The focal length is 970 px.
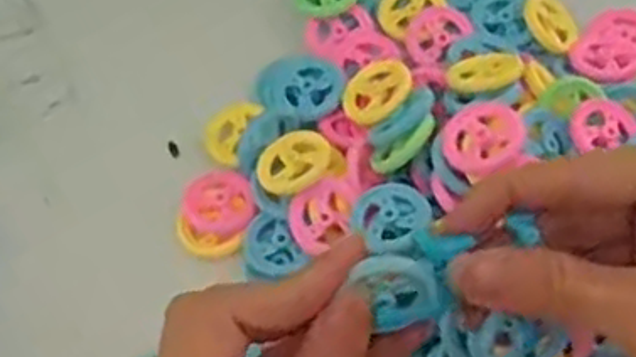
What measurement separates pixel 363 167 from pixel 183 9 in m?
0.127

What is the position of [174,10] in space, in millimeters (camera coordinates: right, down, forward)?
(-64, -75, 440)

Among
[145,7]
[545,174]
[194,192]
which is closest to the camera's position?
[545,174]

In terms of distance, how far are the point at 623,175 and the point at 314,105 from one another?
0.160 metres

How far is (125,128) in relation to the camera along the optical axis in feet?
1.339

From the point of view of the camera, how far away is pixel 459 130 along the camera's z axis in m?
0.354

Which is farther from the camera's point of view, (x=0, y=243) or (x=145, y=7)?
(x=145, y=7)

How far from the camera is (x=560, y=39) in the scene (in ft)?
1.350

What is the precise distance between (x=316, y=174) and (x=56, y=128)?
0.384ft

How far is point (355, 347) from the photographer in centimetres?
26.8

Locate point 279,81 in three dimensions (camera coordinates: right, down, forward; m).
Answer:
(-0.016, -0.040, 0.405)

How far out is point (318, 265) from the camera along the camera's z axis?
0.254m

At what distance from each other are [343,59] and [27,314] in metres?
0.164

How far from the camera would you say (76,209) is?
0.395 metres

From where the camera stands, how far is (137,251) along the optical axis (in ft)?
1.301

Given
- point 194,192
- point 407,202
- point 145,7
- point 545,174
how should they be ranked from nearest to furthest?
point 545,174
point 407,202
point 194,192
point 145,7

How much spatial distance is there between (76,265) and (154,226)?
34 millimetres

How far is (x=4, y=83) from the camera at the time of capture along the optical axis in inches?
16.65

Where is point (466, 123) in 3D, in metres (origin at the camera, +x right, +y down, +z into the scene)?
(0.054, -0.020, 0.354)

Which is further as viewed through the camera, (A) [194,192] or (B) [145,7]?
(B) [145,7]

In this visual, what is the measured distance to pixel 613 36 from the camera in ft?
1.369

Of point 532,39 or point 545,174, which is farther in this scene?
point 532,39

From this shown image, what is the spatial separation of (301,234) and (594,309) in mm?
142
